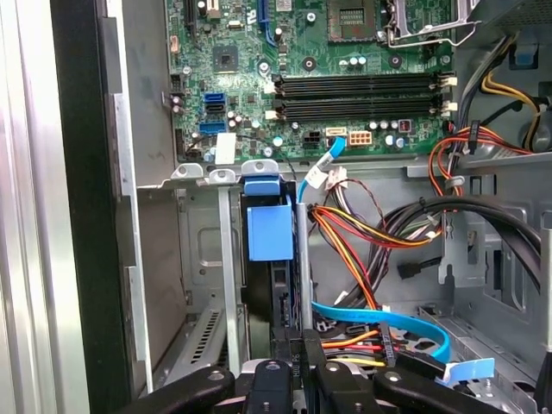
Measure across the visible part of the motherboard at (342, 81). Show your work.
Real span: about 23.2 cm
Opposite edges: (171, 81), (447, 81)
Span in the image = 447 - 171 = 276 px
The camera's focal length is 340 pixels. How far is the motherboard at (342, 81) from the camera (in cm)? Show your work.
Distance = focal length * real span / span in the image = 340 * 23.2 / 276 = 28.6 cm
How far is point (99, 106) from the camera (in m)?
0.14
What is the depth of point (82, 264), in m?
0.15
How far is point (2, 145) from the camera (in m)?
0.31
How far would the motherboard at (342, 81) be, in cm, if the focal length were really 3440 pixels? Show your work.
Distance = focal length * real span / span in the image = 3440 * 23.2 / 276 = 289.2 cm
